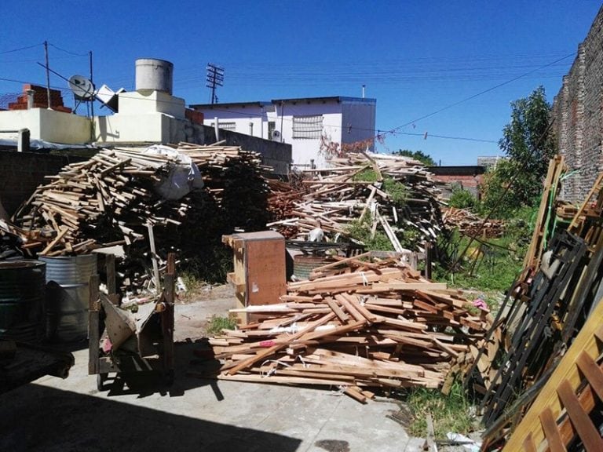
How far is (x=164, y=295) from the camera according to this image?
5.34m

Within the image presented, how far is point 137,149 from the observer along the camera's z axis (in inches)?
450

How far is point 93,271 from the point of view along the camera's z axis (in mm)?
7121

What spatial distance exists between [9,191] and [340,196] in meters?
7.98

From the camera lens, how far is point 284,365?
5652mm

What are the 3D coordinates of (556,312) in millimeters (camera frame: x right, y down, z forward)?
(2358, 803, 4324)

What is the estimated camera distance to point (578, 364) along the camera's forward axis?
2.78m

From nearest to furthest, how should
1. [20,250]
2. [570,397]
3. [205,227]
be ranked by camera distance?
[570,397] → [20,250] → [205,227]

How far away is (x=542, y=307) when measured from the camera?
169 inches

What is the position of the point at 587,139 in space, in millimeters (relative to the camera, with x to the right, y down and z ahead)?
(7786, -2360, 12711)

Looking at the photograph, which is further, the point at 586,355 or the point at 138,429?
the point at 138,429

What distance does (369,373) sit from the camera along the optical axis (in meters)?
5.20

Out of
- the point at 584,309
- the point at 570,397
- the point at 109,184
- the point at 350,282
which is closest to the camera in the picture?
the point at 570,397

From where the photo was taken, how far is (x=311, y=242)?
29.1 feet

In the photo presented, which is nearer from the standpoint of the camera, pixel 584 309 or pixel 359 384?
pixel 584 309

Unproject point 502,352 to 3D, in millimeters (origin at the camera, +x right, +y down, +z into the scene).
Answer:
(2268, 1433, 5281)

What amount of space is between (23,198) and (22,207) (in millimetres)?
332

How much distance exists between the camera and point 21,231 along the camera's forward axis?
819 cm

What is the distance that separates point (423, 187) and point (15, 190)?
400 inches

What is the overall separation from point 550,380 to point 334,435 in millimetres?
2111

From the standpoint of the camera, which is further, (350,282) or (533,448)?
(350,282)

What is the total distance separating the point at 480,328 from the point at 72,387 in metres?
4.88

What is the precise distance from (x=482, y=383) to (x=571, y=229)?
195 cm
